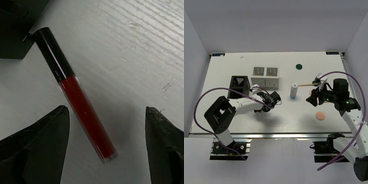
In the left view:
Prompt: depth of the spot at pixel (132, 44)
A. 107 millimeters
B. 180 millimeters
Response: B. 180 millimeters

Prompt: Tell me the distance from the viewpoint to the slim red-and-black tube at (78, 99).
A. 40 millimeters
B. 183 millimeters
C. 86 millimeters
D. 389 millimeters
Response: B. 183 millimeters

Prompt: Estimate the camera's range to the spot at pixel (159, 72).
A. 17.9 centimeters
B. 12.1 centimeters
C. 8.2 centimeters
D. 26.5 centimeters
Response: A. 17.9 centimeters

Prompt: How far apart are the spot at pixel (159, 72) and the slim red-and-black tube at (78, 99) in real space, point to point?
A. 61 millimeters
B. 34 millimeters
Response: A. 61 millimeters

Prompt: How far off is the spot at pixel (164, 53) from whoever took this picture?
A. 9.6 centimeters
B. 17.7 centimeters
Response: B. 17.7 centimeters

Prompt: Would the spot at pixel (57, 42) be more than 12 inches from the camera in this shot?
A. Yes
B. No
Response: B. No

